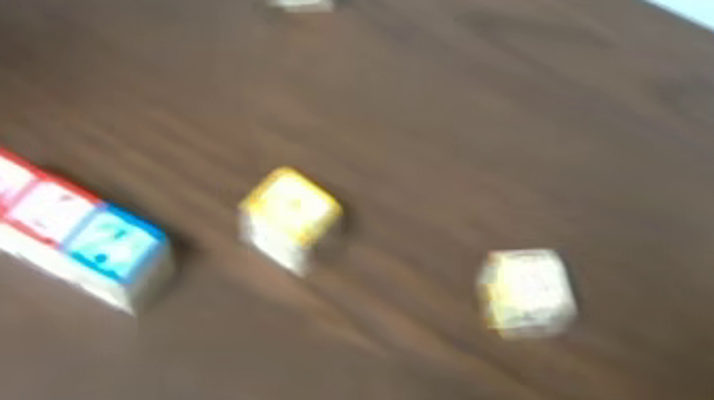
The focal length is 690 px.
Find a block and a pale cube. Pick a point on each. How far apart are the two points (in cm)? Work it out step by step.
Block: at (291, 212), depth ≈ 32.0 cm
Pale cube: at (526, 284), depth ≈ 32.7 cm
Offset in the image plane ≈ 11.5 cm
Depth offset = 32.7 − 32.0 = 0.7 cm
Total distance = √(offset in the image plane² + depth offset²) = √(11.5² + 0.7²) = 11.5 cm
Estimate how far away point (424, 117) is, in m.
0.411
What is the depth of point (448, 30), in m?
0.457
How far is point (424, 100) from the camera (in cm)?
41.9
